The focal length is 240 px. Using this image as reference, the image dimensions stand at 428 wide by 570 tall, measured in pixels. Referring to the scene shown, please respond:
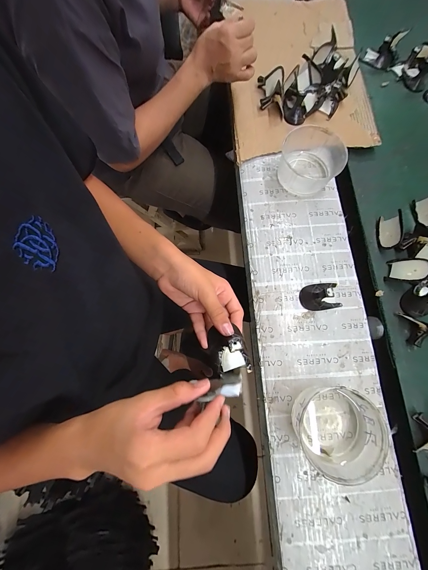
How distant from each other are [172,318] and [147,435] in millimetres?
369

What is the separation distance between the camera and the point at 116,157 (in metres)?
0.485

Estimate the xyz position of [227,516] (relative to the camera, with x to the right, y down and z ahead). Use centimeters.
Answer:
(6.2, 105.4, 107.0)

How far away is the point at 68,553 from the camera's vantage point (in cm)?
86.1

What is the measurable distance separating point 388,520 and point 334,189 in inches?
22.32

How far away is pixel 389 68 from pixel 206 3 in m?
0.472

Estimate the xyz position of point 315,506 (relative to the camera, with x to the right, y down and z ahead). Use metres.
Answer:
(0.153, 0.333, 0.354)

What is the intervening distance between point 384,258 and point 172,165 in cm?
53.4

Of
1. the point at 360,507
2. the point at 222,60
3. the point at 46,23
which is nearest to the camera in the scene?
the point at 46,23

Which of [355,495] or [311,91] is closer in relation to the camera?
[355,495]

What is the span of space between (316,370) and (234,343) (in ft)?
0.701

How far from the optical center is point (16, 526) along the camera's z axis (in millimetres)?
960

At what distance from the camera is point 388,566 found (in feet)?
1.112

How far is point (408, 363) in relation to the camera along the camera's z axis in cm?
43.3

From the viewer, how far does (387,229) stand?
18.09 inches

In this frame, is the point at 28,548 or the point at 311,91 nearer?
the point at 311,91

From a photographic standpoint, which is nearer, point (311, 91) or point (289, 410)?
point (289, 410)

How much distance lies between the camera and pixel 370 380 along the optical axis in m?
0.397

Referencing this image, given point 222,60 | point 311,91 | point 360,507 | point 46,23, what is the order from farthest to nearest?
point 311,91 > point 222,60 > point 360,507 > point 46,23

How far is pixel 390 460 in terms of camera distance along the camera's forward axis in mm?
373

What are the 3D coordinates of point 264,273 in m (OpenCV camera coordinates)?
(0.094, -0.021, 0.440)

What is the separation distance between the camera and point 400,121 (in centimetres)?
58.2

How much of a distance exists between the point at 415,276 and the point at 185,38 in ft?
6.909
